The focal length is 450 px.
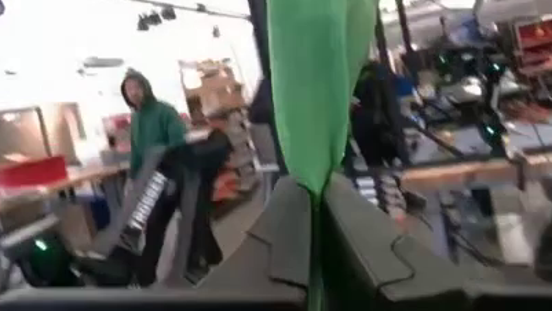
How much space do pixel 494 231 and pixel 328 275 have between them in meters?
2.933

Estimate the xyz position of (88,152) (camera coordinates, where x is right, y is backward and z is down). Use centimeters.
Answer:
(-200.7, -471.9, -3.9)

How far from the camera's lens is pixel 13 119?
4386mm

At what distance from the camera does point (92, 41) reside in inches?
190.72

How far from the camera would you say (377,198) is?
1.990m

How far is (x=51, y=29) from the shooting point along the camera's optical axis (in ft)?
15.136

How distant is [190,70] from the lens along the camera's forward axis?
5091 millimetres

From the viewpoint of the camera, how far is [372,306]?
6.6cm

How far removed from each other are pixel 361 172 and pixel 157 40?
376.7cm

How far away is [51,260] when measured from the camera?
0.660 m

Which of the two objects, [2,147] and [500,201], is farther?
[2,147]

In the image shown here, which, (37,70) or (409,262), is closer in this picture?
(409,262)

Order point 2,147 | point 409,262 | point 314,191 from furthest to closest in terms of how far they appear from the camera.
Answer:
point 2,147, point 314,191, point 409,262

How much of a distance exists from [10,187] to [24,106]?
122.8 cm

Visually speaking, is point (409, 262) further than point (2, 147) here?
No

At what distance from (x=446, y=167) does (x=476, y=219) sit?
4.238 ft

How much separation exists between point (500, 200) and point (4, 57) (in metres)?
4.607

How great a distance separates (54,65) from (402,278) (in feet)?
17.273

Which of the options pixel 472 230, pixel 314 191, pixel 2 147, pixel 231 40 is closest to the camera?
pixel 314 191

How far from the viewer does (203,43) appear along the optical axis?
518.5cm

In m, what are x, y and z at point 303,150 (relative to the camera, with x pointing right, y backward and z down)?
(0.006, -0.100, -0.001)

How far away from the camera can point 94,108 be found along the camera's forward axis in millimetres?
4808

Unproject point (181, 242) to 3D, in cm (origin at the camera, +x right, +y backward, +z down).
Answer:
(-16.1, -76.2, 14.7)
